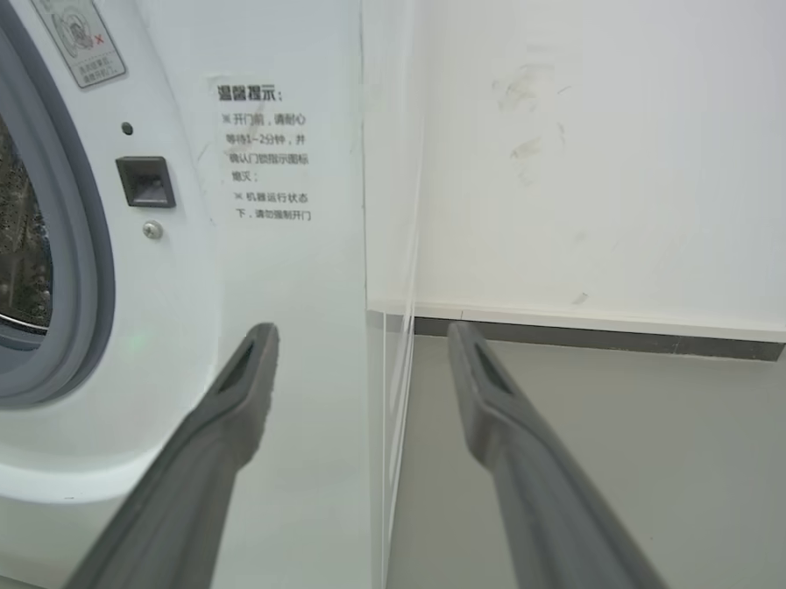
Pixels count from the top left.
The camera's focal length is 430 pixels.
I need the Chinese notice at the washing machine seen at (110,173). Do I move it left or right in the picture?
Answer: left
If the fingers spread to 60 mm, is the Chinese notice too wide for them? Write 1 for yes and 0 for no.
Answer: 0
